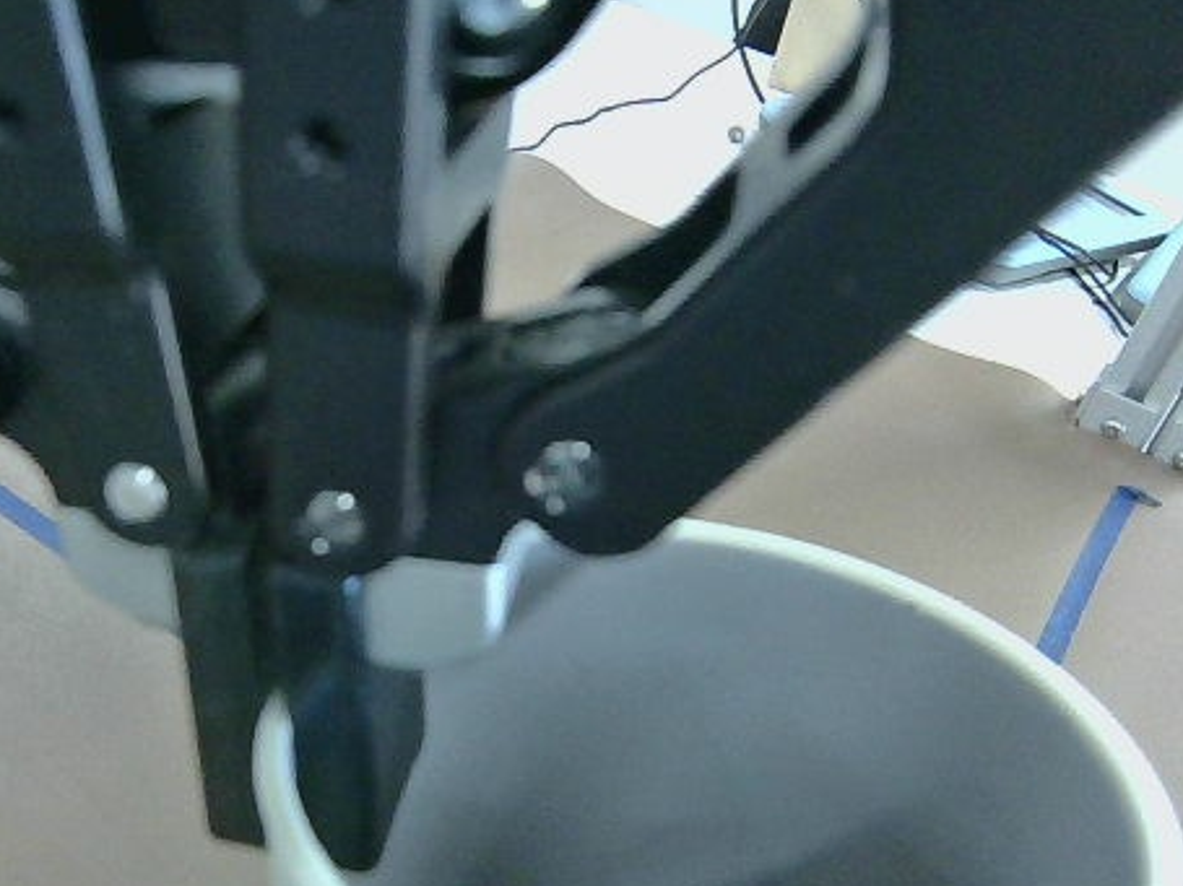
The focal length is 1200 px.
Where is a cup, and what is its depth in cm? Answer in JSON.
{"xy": [770, 858], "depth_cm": 16.5}
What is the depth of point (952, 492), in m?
0.517
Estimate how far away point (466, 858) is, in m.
0.167
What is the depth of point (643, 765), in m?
0.166
